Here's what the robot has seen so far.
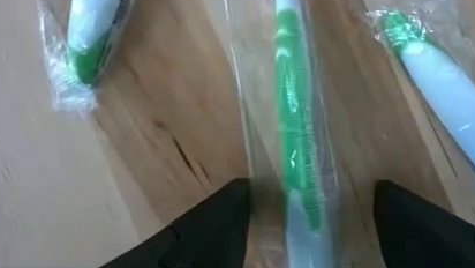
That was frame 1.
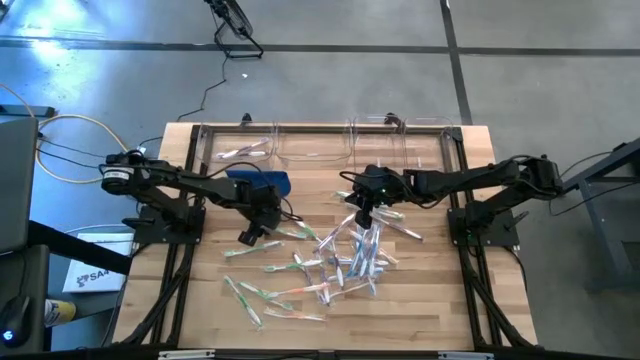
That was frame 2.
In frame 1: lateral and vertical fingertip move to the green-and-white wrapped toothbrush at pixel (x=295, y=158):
left by 0.6 centimeters; up by 1.5 centimeters
